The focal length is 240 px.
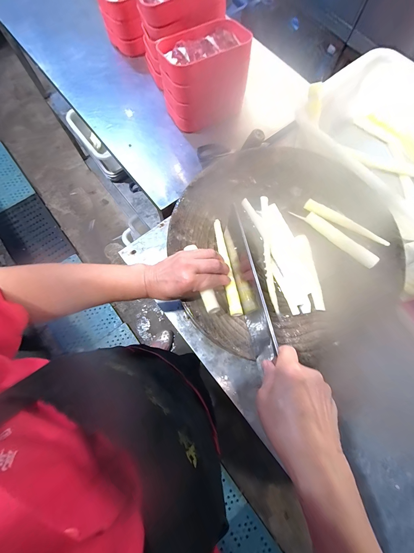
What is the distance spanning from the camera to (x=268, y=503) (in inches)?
40.24

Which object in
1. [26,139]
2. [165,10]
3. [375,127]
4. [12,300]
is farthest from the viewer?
[26,139]

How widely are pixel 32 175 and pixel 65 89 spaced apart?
3.691 feet

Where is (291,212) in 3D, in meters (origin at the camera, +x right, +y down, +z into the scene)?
(0.153, -0.115, 0.438)

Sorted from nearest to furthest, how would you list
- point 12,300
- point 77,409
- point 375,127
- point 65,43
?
point 77,409 < point 12,300 < point 375,127 < point 65,43

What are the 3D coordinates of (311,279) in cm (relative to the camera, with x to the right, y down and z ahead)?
(17.2, 0.5, 40.0)

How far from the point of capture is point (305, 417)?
21.3 centimetres

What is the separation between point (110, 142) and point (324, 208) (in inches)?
20.77

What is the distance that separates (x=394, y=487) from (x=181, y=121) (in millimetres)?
850

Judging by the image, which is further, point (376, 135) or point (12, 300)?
point (376, 135)

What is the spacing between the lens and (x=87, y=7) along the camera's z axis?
2.566 ft

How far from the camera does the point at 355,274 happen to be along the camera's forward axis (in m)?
0.412

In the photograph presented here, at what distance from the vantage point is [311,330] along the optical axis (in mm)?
385

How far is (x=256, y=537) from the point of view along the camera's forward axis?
1008 mm

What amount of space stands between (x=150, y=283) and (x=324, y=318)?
27.9 cm

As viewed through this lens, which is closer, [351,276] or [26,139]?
[351,276]

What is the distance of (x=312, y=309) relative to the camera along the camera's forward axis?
392mm

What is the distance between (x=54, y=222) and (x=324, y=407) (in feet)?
5.357

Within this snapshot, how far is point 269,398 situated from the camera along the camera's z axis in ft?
0.763

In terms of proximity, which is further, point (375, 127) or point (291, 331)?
point (375, 127)

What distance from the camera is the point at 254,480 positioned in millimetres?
1097

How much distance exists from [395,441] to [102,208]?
154.9cm

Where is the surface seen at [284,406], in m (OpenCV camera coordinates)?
(0.071, 0.119, 0.222)
